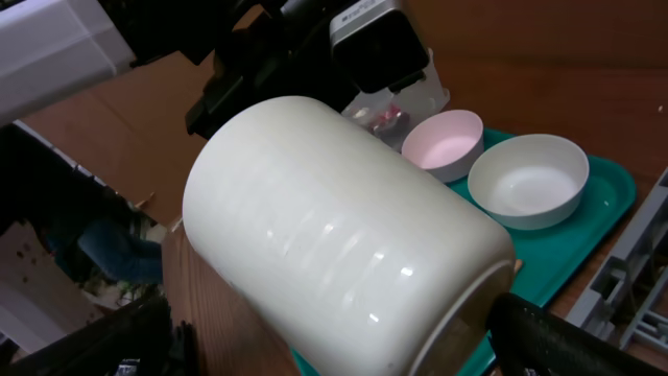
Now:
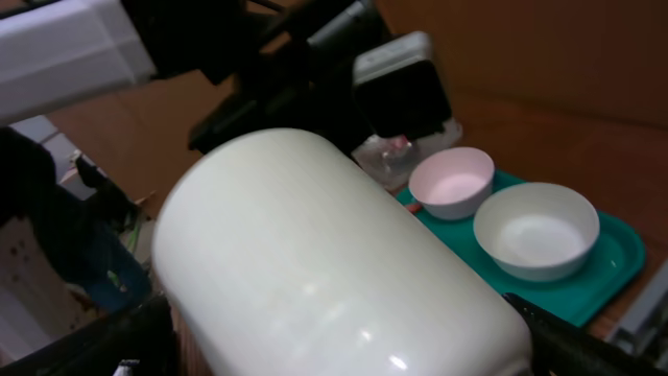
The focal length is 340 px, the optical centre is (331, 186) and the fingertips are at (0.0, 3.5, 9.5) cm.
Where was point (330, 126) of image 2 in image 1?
[317, 91]
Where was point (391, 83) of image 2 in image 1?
[366, 35]
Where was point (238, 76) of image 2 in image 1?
[218, 57]
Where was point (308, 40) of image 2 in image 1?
[281, 9]
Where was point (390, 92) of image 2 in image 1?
[366, 45]
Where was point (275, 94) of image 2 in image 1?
[259, 67]
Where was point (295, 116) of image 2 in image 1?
[283, 86]
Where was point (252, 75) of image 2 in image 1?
[231, 53]
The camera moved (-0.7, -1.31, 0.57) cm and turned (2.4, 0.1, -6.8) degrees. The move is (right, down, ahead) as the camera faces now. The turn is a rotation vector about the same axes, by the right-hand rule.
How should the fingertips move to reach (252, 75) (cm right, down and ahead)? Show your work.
Same point in image 1: (231, 53)
Lens distortion: small, but the shift is too small to rely on once the turn is undone
Depth ≈ 21.5 cm
Right of the camera = (x - centre x) × depth / focal length = (252 - 331) × 21.5 / 340 = -5.0 cm
Down from the camera = (y - centre y) × depth / focal length = (75 - 186) × 21.5 / 340 = -7.0 cm
Offset = (right, down, depth) - fingertips = (-5.0, -7.0, 21.5) - (0.0, 3.5, 9.5) = (-5.0, -10.5, 12.0) cm
Would closing now pinch that exact spot? no
